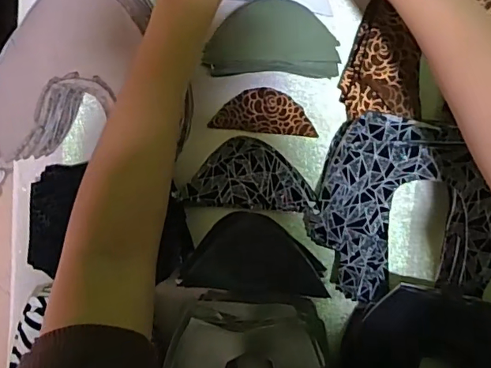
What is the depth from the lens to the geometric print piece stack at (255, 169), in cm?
49.8
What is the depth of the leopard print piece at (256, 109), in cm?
49.9
